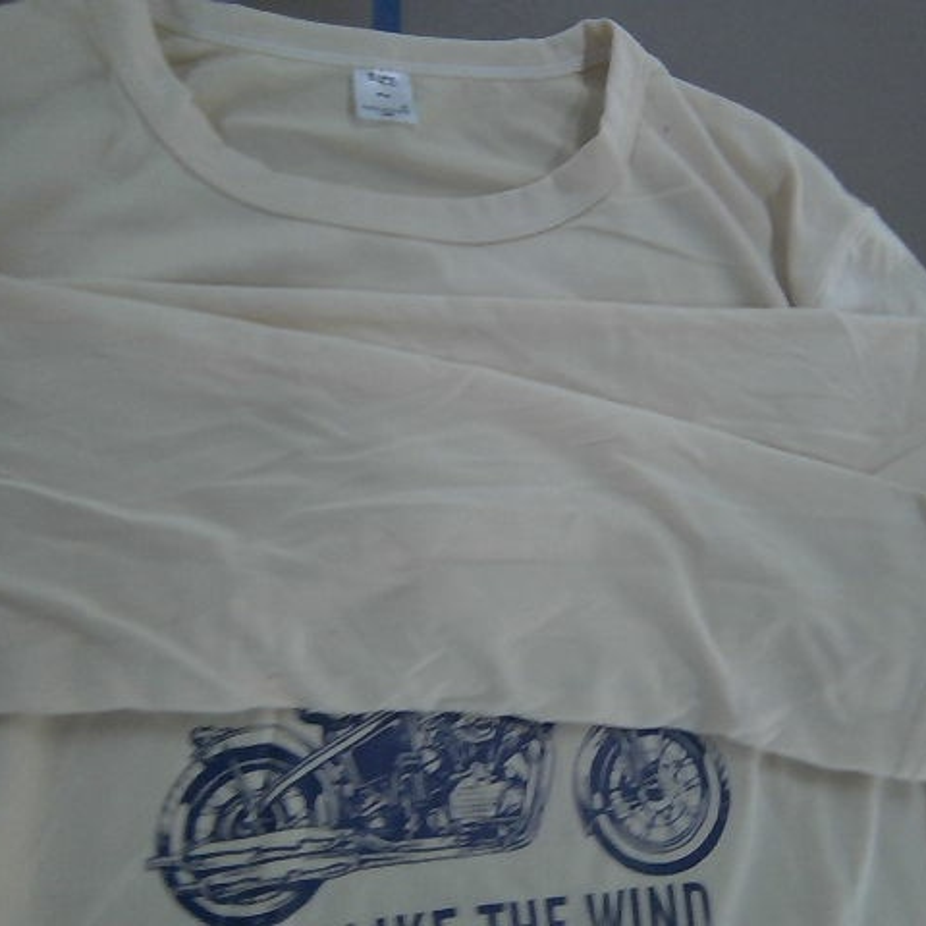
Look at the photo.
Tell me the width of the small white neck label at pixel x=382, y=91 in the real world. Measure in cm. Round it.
Around 2 centimetres.
